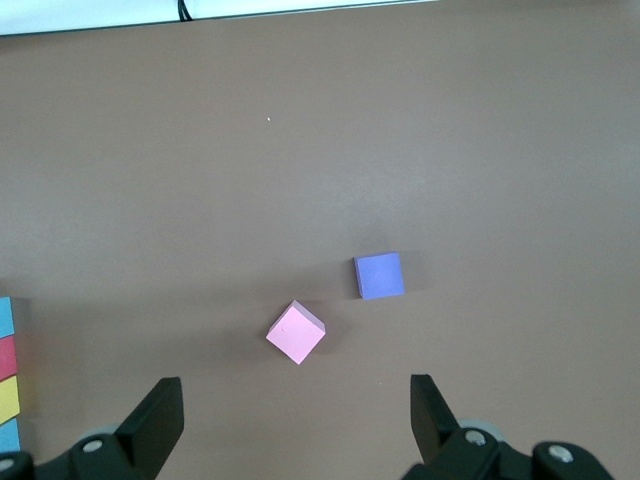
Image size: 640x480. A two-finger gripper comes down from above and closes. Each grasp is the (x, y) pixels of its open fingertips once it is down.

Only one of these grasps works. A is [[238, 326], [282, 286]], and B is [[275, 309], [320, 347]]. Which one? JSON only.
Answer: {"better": "B", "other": "misses"}

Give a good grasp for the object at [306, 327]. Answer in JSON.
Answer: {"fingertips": [[275, 312], [318, 347]]}

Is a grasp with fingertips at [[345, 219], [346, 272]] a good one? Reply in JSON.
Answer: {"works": false, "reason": "slips"}

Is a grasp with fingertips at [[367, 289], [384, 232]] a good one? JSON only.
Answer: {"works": false, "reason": "finger_hits_object"}

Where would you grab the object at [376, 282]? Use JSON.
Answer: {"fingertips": [[351, 278], [403, 269]]}

